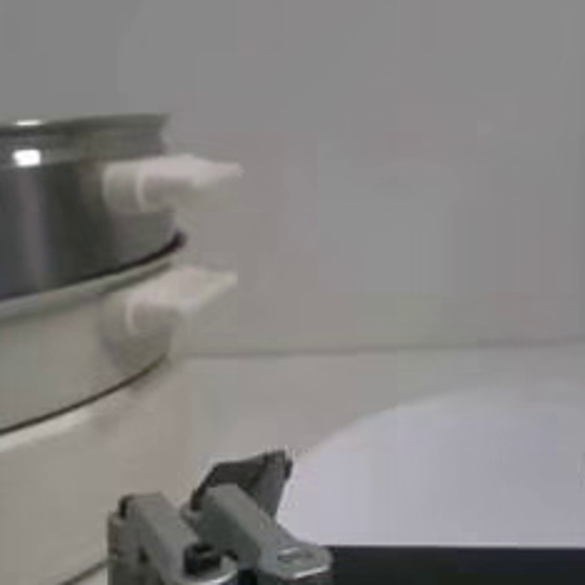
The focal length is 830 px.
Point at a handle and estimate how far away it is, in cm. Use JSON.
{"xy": [151, 183], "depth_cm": 38.6}
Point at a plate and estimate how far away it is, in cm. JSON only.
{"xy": [461, 468], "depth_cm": 47.5}
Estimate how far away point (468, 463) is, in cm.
48.1
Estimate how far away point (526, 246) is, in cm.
73.2
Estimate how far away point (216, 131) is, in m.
0.720
